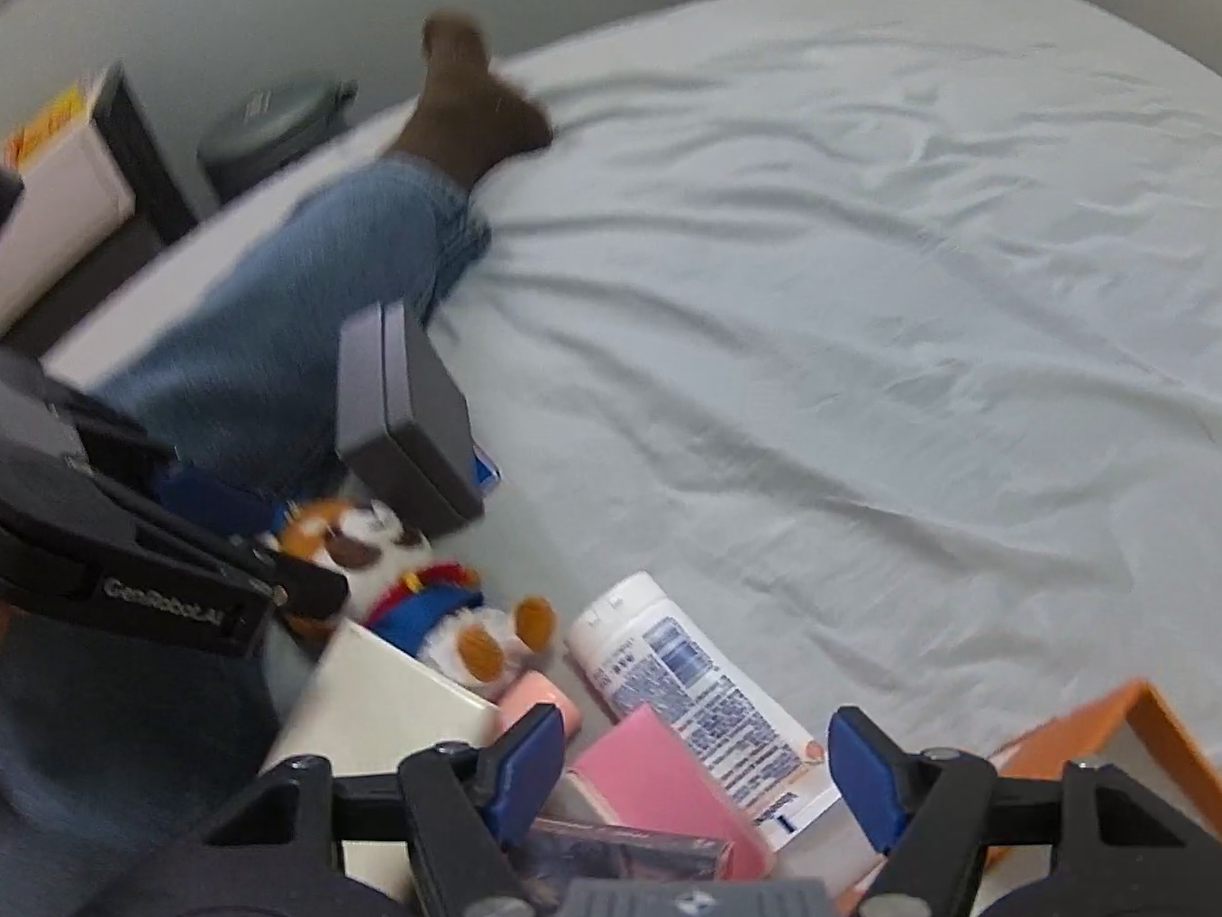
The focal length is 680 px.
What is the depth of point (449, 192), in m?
0.359
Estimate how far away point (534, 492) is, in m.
0.304
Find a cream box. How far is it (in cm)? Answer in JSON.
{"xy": [387, 710], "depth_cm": 19.2}
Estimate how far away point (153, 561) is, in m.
0.127
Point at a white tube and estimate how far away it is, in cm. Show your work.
Location: (702, 701)
Edge pixels: (591, 606), (812, 823)
Size in the image = √((812 − 591)² + (823 − 606)²) = 310 px
Physical size ≈ 12.0 cm
Depth = focal length × physical size / size in the image = 680 × 12.0 / 310 = 26.3 cm
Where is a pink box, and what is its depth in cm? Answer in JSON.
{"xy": [666, 783], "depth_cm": 21.8}
